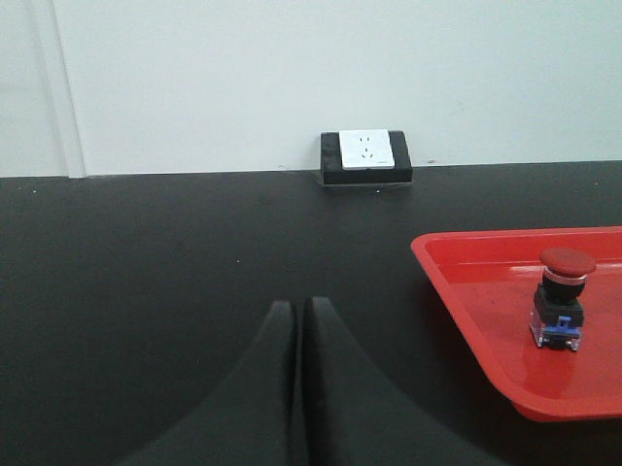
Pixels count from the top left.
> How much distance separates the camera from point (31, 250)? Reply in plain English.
Around 587 millimeters.
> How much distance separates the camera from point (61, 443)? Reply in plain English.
Around 315 millimeters.
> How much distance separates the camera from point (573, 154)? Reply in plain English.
Around 883 millimeters.
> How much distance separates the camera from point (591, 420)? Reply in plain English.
Around 321 millimeters.
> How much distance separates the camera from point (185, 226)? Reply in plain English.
Around 646 millimeters.
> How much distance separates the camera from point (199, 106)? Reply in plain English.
Around 832 millimeters.
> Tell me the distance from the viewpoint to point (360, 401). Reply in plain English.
Depth: 74 millimeters.
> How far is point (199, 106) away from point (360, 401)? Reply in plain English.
It's about 809 millimeters.
